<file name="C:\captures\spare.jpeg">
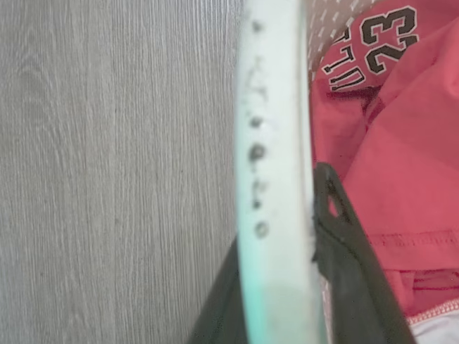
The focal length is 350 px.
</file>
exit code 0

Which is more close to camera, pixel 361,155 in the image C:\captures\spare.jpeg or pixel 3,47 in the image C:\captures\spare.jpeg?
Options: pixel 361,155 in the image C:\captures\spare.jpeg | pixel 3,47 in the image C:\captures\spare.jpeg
pixel 361,155 in the image C:\captures\spare.jpeg
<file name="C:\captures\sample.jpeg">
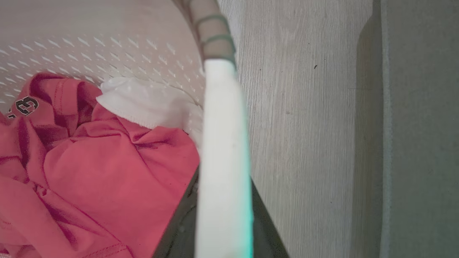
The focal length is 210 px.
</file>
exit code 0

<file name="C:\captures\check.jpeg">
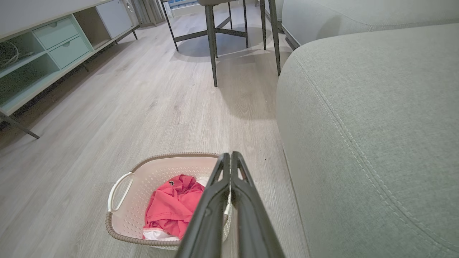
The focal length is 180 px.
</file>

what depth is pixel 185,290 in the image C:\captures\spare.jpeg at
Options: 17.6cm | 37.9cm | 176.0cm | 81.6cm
37.9cm
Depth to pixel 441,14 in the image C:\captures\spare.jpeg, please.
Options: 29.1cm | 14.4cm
14.4cm
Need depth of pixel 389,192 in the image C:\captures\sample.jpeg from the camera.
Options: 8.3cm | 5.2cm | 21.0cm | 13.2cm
21.0cm
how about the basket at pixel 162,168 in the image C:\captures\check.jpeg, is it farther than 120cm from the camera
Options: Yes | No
No
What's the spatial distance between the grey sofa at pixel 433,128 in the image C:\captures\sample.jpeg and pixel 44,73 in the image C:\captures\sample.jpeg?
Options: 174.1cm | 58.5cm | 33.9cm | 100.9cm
33.9cm
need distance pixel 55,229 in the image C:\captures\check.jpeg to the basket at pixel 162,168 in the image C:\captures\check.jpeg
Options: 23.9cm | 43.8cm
43.8cm
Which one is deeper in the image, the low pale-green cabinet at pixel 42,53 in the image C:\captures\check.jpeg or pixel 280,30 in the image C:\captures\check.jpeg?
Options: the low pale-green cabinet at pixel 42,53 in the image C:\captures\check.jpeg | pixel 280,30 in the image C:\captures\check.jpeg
pixel 280,30 in the image C:\captures\check.jpeg
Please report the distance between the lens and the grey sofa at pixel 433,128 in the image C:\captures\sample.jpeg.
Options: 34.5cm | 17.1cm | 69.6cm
17.1cm
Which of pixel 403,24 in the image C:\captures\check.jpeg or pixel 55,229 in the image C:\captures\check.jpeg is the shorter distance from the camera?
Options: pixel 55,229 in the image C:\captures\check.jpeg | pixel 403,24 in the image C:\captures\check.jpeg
pixel 403,24 in the image C:\captures\check.jpeg
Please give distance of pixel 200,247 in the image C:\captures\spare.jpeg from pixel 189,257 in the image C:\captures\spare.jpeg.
1.4cm
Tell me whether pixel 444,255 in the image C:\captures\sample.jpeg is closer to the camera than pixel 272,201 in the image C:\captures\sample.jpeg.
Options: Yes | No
Yes
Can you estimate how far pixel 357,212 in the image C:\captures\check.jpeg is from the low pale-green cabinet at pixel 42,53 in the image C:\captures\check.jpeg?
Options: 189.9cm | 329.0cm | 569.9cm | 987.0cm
189.9cm
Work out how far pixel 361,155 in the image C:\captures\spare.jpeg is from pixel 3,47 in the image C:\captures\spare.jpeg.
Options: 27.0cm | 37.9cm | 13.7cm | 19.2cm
37.9cm
